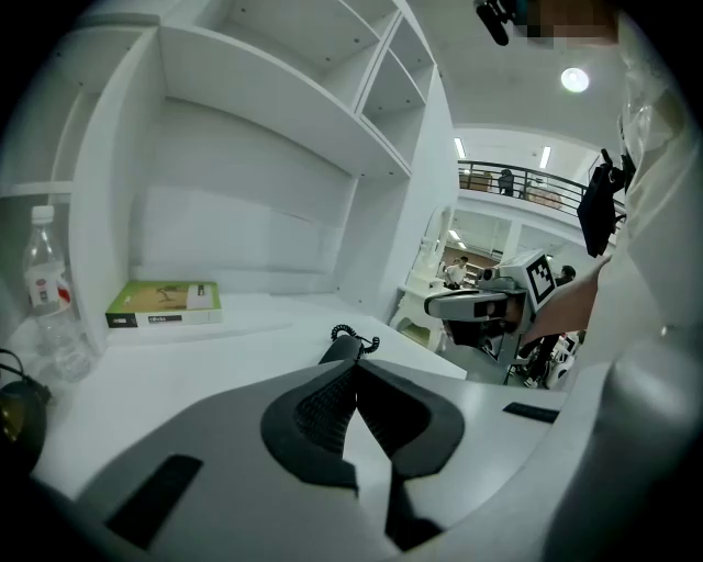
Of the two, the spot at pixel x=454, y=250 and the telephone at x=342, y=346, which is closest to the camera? telephone at x=342, y=346
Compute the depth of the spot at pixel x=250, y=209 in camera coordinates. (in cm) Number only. 40.6
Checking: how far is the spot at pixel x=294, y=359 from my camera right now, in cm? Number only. 28.9
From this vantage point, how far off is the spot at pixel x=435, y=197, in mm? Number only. 1212
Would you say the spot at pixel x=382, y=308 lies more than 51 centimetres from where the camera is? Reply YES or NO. YES
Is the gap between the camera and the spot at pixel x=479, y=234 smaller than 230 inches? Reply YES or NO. YES
